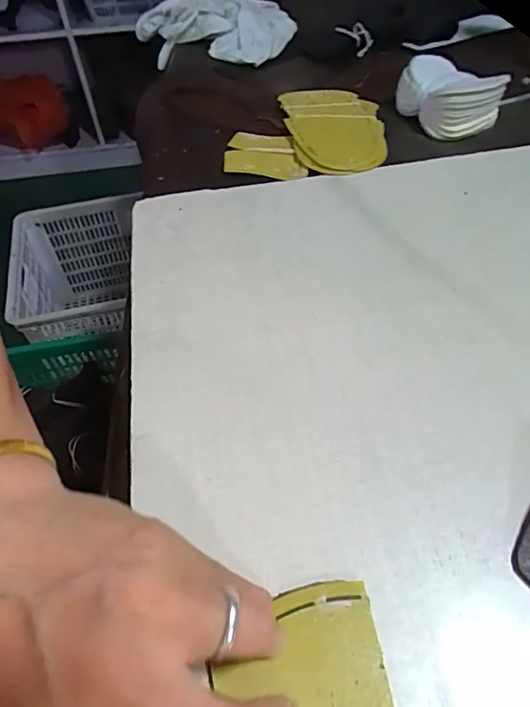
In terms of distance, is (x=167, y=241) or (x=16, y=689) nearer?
(x=16, y=689)

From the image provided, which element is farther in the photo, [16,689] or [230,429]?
[230,429]

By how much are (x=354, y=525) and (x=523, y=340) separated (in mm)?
177

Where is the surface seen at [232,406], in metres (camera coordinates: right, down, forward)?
(-0.020, 0.033, 0.287)

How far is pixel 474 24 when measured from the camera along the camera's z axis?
772 millimetres

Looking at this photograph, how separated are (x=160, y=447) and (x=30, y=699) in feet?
0.45

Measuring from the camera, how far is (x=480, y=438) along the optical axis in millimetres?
266

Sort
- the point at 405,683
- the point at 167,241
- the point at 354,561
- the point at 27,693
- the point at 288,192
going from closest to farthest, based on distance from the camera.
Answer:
the point at 27,693
the point at 405,683
the point at 354,561
the point at 167,241
the point at 288,192

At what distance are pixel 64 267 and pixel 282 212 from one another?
114.4cm

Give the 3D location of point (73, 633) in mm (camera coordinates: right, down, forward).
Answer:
(-59, 87, 143)

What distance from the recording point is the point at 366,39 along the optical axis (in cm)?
69.0

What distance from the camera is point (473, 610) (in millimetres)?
211

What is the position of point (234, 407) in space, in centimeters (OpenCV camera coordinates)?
(-1.9, 3.3, 28.7)

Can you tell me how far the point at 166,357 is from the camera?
314 mm

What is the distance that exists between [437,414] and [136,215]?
305mm

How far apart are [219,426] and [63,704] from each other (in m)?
0.16

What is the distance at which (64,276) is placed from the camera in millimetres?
1396

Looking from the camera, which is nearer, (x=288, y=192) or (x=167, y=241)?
(x=167, y=241)

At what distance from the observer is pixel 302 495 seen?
0.812 feet

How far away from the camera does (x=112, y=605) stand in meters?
0.15

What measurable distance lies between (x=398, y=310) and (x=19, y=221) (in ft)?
4.10

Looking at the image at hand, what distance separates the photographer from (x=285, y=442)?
0.27 metres

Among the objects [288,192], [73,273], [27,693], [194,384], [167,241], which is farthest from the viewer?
[73,273]
